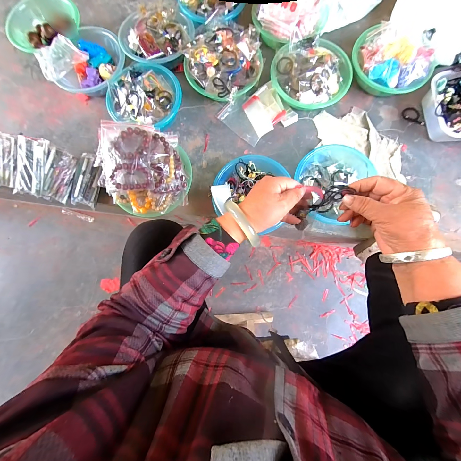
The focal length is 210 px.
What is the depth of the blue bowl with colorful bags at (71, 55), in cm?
66.6
